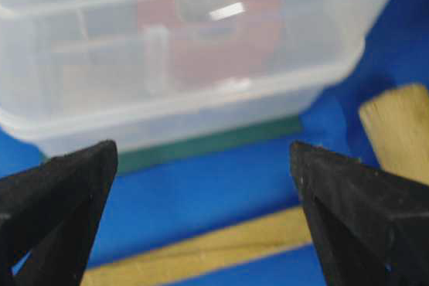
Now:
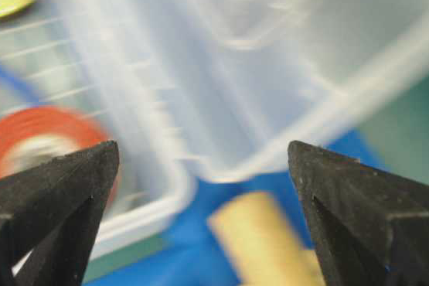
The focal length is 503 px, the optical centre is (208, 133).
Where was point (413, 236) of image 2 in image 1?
on the gripper
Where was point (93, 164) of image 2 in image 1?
on the gripper
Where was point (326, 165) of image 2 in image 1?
on the gripper
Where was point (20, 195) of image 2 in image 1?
on the gripper
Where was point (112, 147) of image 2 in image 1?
on the gripper
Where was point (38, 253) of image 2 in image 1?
on the gripper
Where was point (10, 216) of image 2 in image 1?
on the gripper
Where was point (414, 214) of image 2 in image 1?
on the gripper
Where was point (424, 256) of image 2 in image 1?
on the gripper
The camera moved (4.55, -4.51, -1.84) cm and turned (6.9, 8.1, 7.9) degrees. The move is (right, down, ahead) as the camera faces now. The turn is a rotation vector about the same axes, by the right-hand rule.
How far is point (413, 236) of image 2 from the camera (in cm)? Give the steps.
Match in image 1: it moves with the camera, so can't triangulate
Depth ≈ 8.1 cm
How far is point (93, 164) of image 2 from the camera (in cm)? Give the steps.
Match in image 1: it moves with the camera, so can't triangulate
Depth ≈ 13.1 cm
